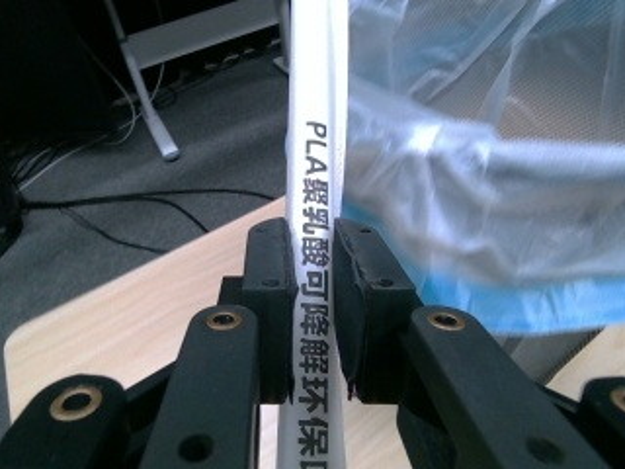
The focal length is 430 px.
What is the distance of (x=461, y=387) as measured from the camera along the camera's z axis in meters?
0.06

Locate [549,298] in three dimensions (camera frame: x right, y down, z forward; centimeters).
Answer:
(10.2, 2.8, 19.3)

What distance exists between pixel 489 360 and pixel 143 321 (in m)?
0.44

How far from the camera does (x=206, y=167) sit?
5.599 feet

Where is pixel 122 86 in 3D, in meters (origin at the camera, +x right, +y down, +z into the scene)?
(-0.900, -0.698, 1.923)

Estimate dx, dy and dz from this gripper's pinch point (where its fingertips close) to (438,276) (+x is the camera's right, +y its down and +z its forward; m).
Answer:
(0.057, 0.011, 0.083)

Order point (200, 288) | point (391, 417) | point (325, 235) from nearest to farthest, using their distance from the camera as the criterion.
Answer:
point (325, 235) → point (391, 417) → point (200, 288)

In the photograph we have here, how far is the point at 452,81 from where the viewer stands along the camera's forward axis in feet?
1.16

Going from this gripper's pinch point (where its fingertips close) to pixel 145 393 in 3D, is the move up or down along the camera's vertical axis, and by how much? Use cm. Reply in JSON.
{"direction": "down", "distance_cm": 1.8}

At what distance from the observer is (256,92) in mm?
2098

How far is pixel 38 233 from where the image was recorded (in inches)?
59.22

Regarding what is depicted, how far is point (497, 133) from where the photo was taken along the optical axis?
0.38 metres

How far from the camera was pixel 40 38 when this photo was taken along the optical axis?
1458 mm

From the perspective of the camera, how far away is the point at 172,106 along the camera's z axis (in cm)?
207.6

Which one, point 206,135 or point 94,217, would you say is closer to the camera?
point 94,217

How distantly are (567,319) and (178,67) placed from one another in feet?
7.72

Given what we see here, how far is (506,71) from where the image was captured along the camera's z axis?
0.34 metres

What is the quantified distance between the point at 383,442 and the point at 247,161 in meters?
1.48

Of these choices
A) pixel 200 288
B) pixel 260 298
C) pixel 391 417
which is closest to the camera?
pixel 260 298

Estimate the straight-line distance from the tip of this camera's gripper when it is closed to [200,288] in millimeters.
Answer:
384

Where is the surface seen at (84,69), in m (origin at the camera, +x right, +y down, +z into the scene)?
(-0.875, -0.636, 1.549)

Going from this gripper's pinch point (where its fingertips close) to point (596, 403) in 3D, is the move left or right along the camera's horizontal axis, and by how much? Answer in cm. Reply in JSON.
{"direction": "right", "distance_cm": 3.9}

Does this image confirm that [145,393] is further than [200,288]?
No

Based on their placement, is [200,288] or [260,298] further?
[200,288]

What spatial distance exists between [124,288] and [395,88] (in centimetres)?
36.4

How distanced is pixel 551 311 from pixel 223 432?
0.18 m

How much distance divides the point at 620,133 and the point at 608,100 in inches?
0.97
